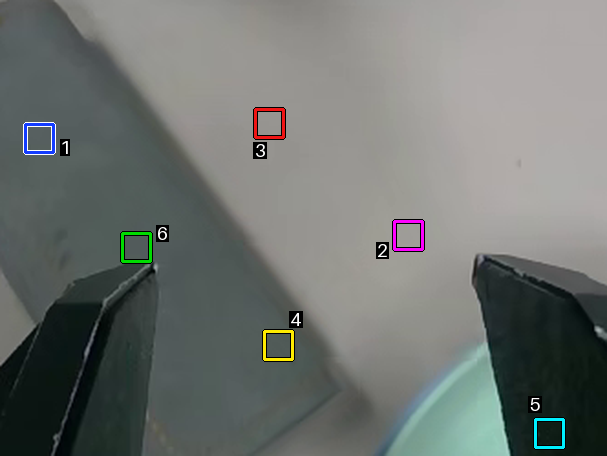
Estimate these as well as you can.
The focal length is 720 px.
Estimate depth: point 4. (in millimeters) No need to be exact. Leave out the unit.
203
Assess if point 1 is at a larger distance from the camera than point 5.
yep
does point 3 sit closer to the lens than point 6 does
nope
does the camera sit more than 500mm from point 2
nope
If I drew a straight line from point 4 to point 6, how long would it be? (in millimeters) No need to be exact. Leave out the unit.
49
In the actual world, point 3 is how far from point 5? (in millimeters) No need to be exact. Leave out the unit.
167
